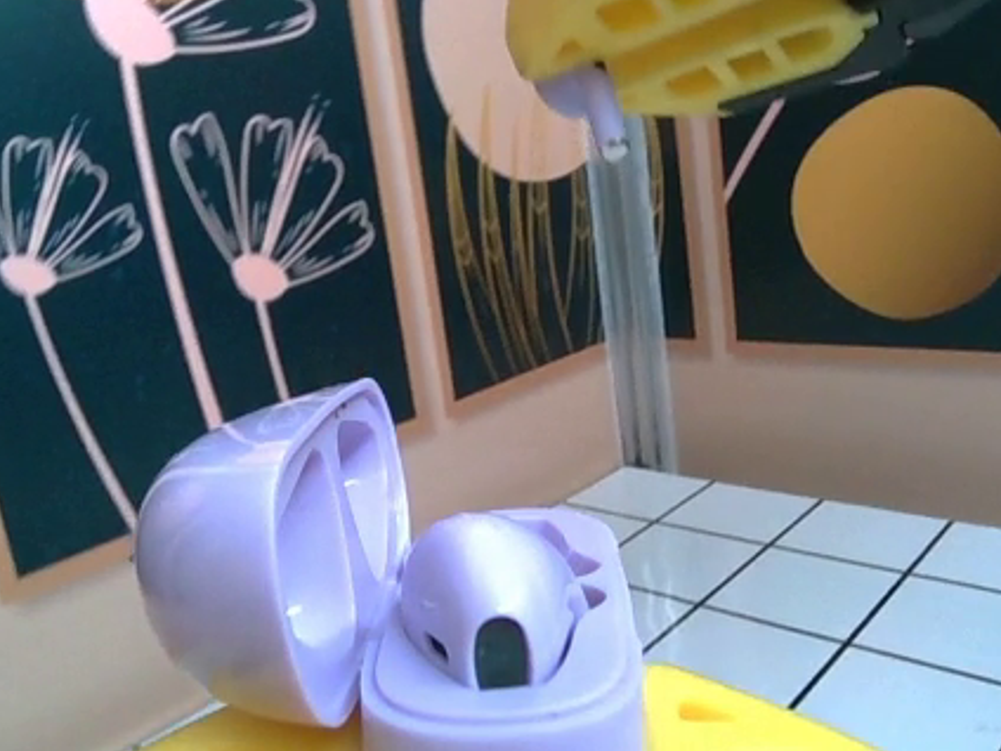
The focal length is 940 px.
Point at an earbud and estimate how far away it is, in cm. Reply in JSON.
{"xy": [492, 598], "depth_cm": 6.3}
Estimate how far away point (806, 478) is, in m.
0.841
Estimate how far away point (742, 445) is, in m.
0.881
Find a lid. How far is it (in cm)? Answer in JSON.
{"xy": [270, 539], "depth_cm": 6.3}
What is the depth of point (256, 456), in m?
0.068
